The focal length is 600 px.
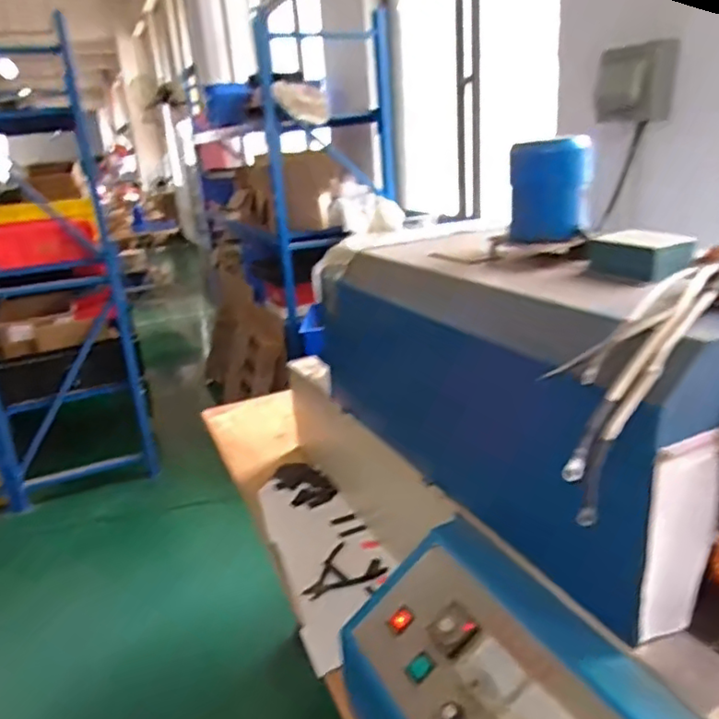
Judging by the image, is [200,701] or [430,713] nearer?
[430,713]

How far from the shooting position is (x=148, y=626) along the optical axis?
235.8cm

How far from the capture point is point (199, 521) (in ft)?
7.953

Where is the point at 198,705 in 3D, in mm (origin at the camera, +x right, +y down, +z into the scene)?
(-650, 1399, 2413)

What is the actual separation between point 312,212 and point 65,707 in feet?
7.258

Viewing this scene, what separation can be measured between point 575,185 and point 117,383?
92.04 inches

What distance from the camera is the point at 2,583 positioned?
2.155m

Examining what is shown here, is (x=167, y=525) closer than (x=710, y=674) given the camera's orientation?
No

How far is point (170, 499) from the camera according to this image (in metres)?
2.404

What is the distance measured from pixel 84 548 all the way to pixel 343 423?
142.7 cm

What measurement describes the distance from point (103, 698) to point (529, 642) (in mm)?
2241

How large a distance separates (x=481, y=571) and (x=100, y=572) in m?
2.049

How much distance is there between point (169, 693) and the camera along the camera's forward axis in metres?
2.373

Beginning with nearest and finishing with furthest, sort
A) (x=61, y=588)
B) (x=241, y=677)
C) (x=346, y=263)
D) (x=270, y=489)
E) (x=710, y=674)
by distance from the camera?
(x=710, y=674)
(x=346, y=263)
(x=270, y=489)
(x=61, y=588)
(x=241, y=677)

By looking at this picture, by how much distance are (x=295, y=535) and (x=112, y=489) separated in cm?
153.1

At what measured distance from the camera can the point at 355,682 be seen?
0.775 m

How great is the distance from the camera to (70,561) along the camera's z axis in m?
2.266

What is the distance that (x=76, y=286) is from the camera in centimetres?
247.1

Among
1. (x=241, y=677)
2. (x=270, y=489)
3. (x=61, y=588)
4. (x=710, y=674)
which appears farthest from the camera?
(x=241, y=677)

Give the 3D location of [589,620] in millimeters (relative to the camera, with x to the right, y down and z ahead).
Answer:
(242, 275, 629)

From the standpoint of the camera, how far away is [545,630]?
0.632 metres

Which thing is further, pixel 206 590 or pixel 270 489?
pixel 206 590

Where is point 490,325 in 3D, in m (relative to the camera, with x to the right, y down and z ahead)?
(0.188, -0.048, 0.856)
